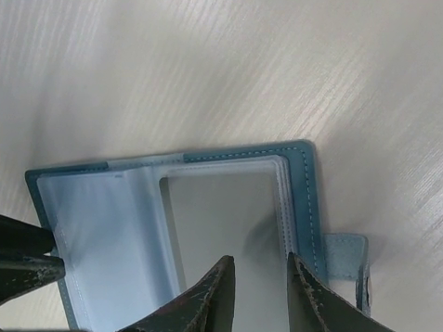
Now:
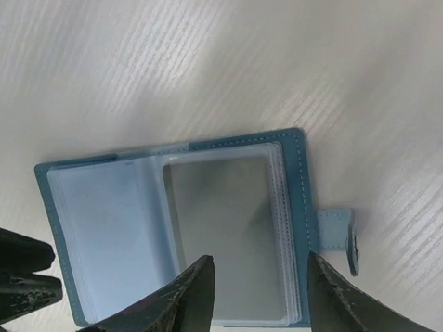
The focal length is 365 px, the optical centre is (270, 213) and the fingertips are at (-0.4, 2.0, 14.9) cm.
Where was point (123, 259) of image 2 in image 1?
[118, 275]
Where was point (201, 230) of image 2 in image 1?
[200, 249]
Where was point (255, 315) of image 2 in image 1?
out of view
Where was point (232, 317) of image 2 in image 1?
out of view
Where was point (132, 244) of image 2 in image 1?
[127, 259]
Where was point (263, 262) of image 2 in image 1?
[267, 285]
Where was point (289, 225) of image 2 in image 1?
[295, 250]
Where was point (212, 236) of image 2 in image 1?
[212, 254]
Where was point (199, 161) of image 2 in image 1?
[198, 175]
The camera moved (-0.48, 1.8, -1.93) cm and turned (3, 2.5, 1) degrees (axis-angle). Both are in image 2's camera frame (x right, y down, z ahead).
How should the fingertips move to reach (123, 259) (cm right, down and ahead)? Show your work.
In image 1: (118, 275)
Lens distortion: small
Without the rotation = (118, 275) rotated by (-3, -2.5, -1) degrees = (99, 299)
Parallax in y = 299 - 259 = 40 px
Pixels from centre = 299 - 213 = 86 px
Depth = (focal length · move down - pixels from centre · move ahead) / parallax = (365 · 1.8 - 86 · (-1.93)) / 40 = (657 - (-165.98)) / 40 = 822.98 / 40 = 20.6 cm
Right of the camera = (x - centre x) · depth / focal length = (123 - 270) · 20.6 / 365 = -8.3 cm
Down from the camera = (y - centre y) · depth / focal length = (259 - 213) · 20.6 / 365 = 2.6 cm
Offset = (right, down, depth) - fingertips = (-8.3, 2.6, 20.6) - (-0.4, 2.0, 14.9) = (-7.9, 0.6, 5.7) cm
Is that point where the fingertips would close? no
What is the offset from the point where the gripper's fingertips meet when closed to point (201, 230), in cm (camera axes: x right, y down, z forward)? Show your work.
In image 1: (200, 249)
Lens distortion: small
Without the rotation = (200, 249) rotated by (-3, -2.5, -1) degrees = (184, 270)
Parallax in y = 270 - 230 = 40 px
Pixels from centre = 270 - 213 = 57 px
Depth = (focal length · move down - pixels from centre · move ahead) / parallax = (365 · 1.8 - 57 · (-1.93)) / 40 = (657 - (-110.01)) / 40 = 767.01 / 40 = 19.2 cm
Right of the camera = (x - centre x) · depth / focal length = (201 - 270) · 19.2 / 365 = -3.6 cm
Down from the camera = (y - centre y) · depth / focal length = (230 - 213) · 19.2 / 365 = 0.9 cm
Offset = (right, down, depth) - fingertips = (-3.6, 0.9, 19.2) - (-0.4, 2.0, 14.9) = (-3.2, -1.1, 4.3) cm
Is that point where the fingertips would close? no
